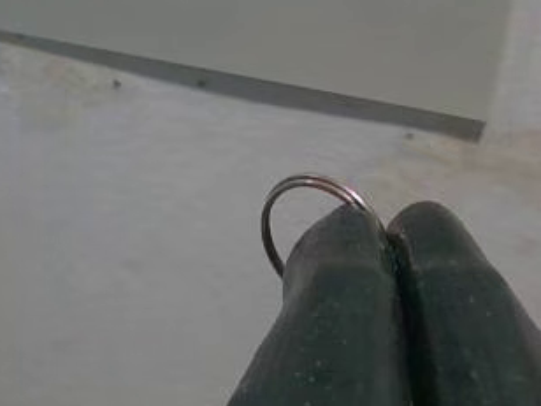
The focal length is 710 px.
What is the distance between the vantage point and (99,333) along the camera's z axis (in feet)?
1.512

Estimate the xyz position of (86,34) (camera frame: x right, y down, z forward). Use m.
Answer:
(-0.100, -0.093, 0.398)

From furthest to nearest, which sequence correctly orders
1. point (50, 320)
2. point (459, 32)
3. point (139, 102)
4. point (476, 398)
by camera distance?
point (50, 320) → point (139, 102) → point (459, 32) → point (476, 398)

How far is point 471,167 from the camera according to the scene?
1.133 ft

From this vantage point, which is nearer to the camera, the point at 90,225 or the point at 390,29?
the point at 390,29

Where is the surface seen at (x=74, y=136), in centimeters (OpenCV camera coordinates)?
(-11.3, -3.9, 42.1)

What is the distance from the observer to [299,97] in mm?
366

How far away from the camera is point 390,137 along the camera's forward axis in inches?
13.97

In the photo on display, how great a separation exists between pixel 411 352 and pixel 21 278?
438 mm

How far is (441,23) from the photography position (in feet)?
1.078

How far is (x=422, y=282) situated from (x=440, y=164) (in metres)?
0.285

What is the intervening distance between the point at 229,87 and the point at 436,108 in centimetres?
11.0

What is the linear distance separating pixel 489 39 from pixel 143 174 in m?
0.205

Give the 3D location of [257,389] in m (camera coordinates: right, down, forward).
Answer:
(-0.001, 0.017, 0.065)

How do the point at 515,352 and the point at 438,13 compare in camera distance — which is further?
the point at 438,13

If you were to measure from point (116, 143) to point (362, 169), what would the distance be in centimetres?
14.4

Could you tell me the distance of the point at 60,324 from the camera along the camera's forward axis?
18.50 inches

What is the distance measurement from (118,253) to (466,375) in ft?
1.279

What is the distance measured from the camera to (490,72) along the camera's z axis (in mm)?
328

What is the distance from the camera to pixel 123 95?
402 mm

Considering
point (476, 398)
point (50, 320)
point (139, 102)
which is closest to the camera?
point (476, 398)

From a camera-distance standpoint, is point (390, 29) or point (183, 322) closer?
point (390, 29)

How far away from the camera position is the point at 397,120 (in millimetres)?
351
